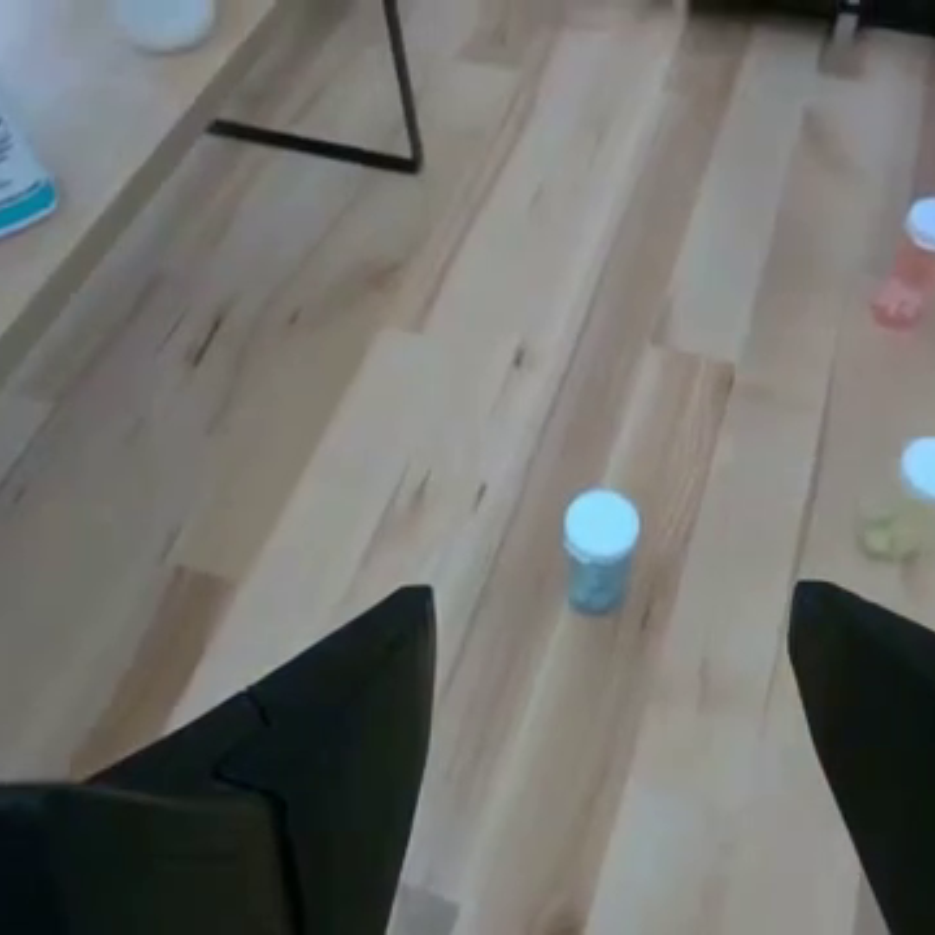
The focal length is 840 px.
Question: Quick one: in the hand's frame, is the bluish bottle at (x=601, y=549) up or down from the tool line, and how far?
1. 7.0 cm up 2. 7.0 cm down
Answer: 2.

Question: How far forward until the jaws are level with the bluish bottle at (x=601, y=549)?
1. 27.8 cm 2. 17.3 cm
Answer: 2.

